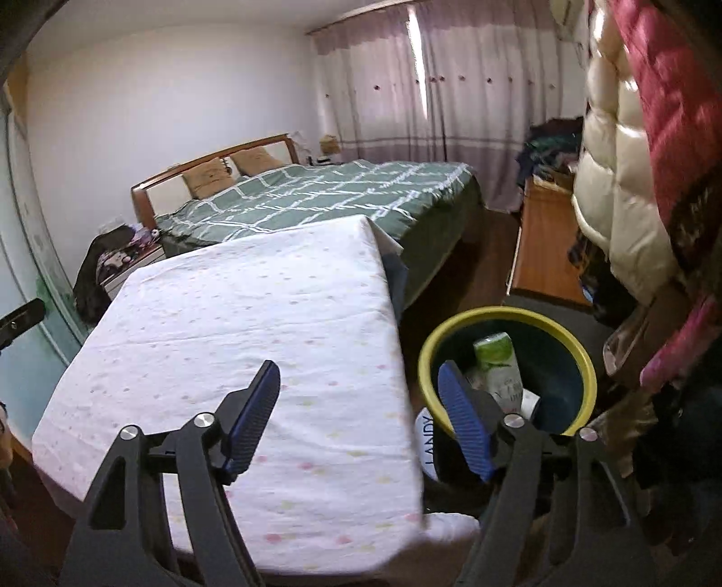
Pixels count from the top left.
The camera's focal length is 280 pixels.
Q1. Identify whichever of the spot at (307, 138) and the green-and-white carton at (499, 366) lies farther from the camera.
a: the spot at (307, 138) b: the green-and-white carton at (499, 366)
A1. a

Q2. closer to camera: the wooden desk at (548, 244) or the white dotted cloth at (253, 325)?
a: the white dotted cloth b: the wooden desk
A2. a

Q3. Would you say the spot at (304, 72) is behind the spot at (414, 211), depth-wise, from the camera's view?
a: Yes b: No
A3. a

Q4. What depth does the camera see the spot at (285, 445) at?
a: 0.2ft b: 0.6ft c: 1.1ft d: 0.4ft
A4. b

Q5. What is the range offset of the spot at (246, 69) behind the spot at (155, 177)?
a: 0.6ft b: 0.2ft c: 0.4ft d: 1.1ft
A5. d

Q6. What's the distance from my viewpoint to the spot at (481, 94)?
a: 6.6ft b: 12.7ft
A6. a

